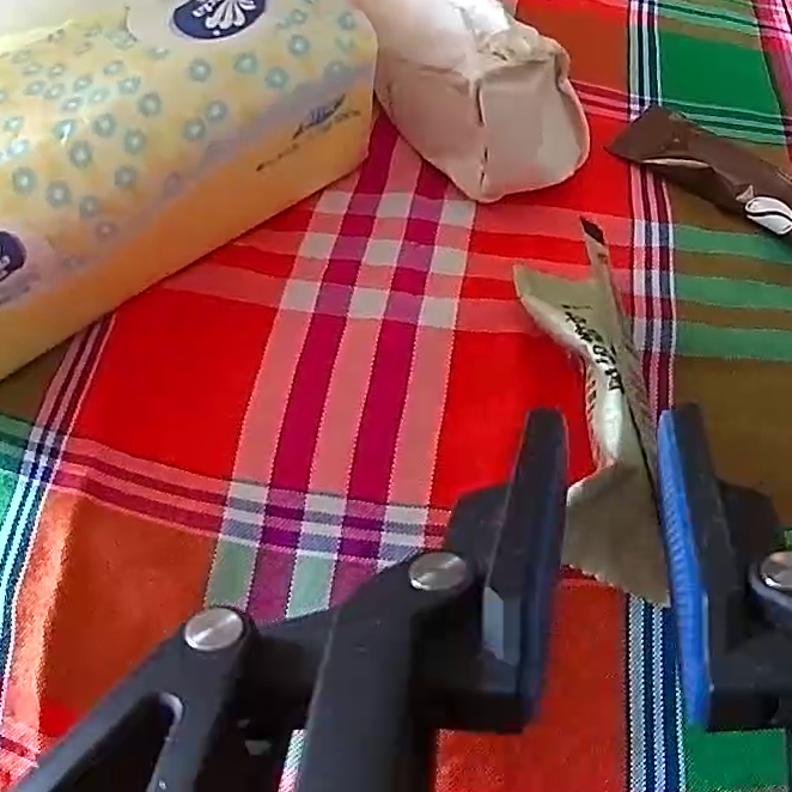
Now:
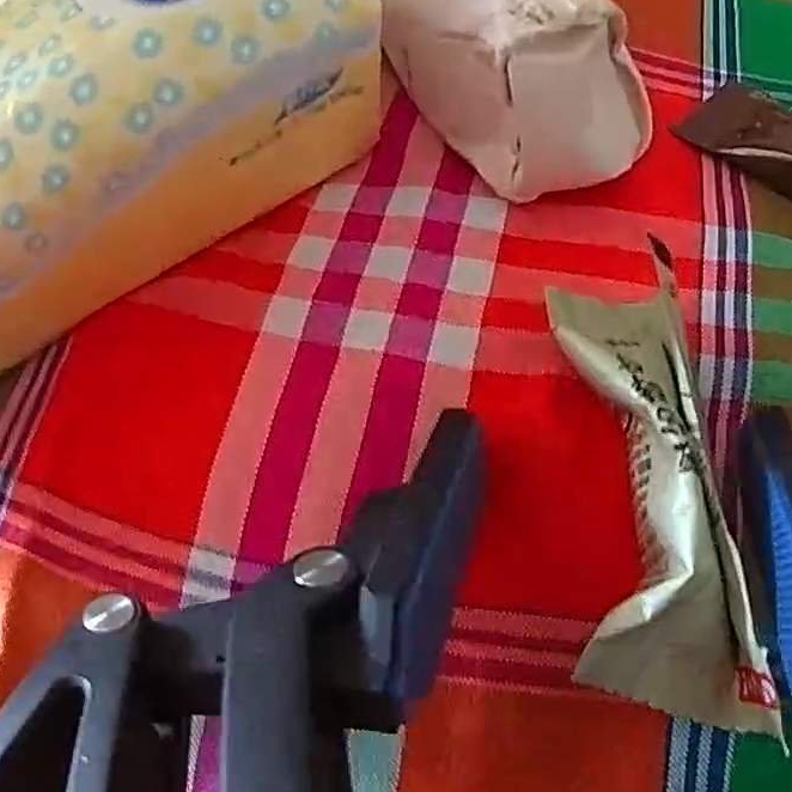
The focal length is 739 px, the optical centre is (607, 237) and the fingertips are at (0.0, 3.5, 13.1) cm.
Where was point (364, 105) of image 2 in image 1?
[359, 126]
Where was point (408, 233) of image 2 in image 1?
[396, 229]
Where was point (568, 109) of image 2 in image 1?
[526, 129]
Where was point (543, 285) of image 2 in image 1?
[509, 266]
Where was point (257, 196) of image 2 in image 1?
[273, 200]
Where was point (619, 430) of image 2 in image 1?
[575, 370]
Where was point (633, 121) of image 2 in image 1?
[574, 138]
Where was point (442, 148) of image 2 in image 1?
[419, 162]
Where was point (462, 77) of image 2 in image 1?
[439, 103]
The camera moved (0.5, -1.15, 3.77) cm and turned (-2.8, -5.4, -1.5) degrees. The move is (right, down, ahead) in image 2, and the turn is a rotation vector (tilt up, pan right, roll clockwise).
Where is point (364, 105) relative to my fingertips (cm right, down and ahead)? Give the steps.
In image 1: (359, 126)
Lens distortion: small
With the camera's turn undone = (359, 126) rotated by (2.8, 5.4, 1.5) degrees = (436, 87)
Disparity in x = 436 - 364 = 72 px
Pixels from centre = 436 - 607 = -171 px
Depth = (focal length × move right - pixels from centre × move ahead) / disparity = (739 × 0.5 - (-171) × 3.77) / 72 = (369.5 - (-644.67)) / 72 = 1014.17 / 72 = 14.1 cm
Right of the camera ≈ -4.9 cm
Down from the camera ≈ -2.7 cm
From the fingertips = (right, down, depth) - fingertips = (-4.9, -2.7, 14.1) - (0.0, 3.5, 13.1) = (-4.9, -6.2, 1.0) cm
Between the fingers? no
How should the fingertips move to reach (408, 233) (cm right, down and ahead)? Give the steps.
In image 1: (396, 229)
Lens distortion: small
With the camera's turn undone = (396, 229) rotated by (2.8, 5.4, 1.5) degrees = (470, 189)
Disparity in x = 470 - 408 = 62 px
Pixels from centre = 470 - 607 = -137 px
Depth = (focal length × move right - pixels from centre × move ahead) / disparity = (739 × 0.5 - (-137) × 3.77) / 62 = (369.5 - (-516.49)) / 62 = 885.99 / 62 = 14.3 cm
Right of the camera ≈ -4.0 cm
Down from the camera ≈ -0.1 cm
From the fingertips = (right, down, depth) - fingertips = (-4.0, -0.1, 14.3) - (0.0, 3.5, 13.1) = (-4.0, -3.6, 1.2) cm
Between the fingers? no
